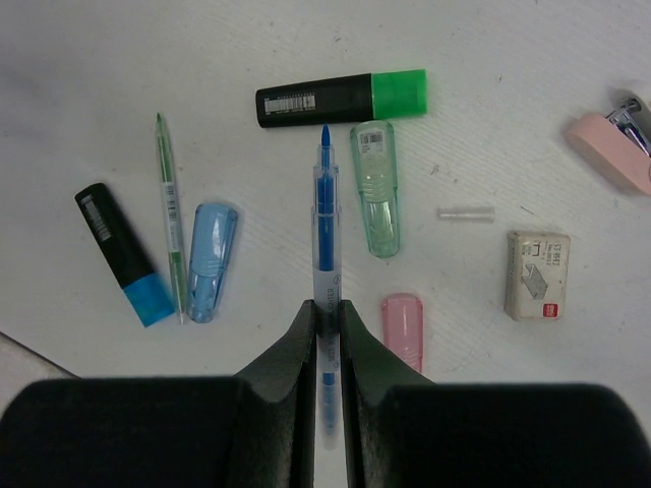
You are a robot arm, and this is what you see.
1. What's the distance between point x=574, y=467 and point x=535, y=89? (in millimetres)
Approximately 258 millimetres
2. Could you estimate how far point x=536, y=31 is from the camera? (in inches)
Approximately 9.2 inches
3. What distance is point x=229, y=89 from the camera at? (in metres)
Approximately 0.261 metres
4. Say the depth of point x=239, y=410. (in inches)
Approximately 1.3 inches
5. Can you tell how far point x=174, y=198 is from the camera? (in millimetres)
Approximately 276 millimetres
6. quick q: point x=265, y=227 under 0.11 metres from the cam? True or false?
False
